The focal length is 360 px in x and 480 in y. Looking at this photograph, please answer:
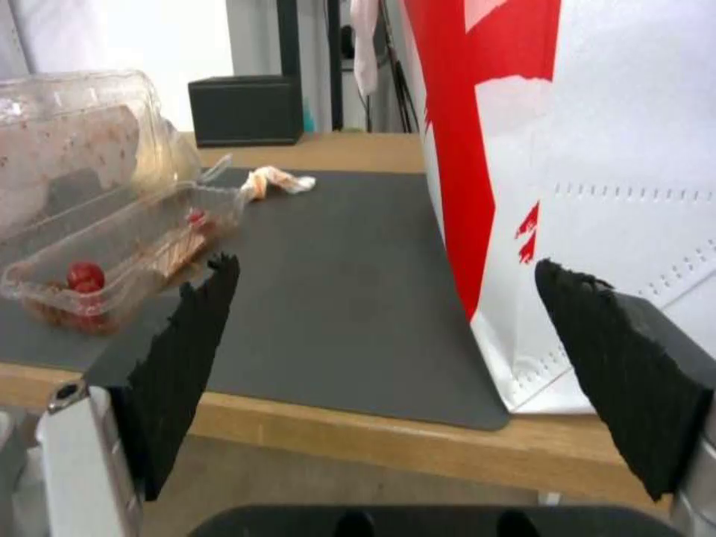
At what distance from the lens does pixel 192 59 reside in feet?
2.77

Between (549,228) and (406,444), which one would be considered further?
(406,444)

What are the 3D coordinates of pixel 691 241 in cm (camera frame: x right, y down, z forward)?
(15.2, -0.8, 16.5)

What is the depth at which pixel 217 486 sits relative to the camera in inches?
40.74

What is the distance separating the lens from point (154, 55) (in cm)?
85.5

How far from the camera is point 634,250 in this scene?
171 millimetres

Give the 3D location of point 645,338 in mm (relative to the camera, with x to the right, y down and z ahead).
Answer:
(65, 12, 81)

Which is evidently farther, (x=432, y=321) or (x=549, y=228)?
(x=432, y=321)

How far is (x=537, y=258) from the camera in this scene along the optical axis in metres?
0.18

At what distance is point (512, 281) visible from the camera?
19.2 cm

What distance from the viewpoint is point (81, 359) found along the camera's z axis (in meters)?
0.26

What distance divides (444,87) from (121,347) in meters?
0.19

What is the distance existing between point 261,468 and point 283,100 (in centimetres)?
82.5

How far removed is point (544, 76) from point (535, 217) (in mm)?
49

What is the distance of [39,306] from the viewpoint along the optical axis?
0.897ft

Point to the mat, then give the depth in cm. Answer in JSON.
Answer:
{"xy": [335, 299], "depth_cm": 31.1}

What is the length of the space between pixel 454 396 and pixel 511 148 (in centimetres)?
11.8

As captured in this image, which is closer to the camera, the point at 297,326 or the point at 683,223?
the point at 683,223
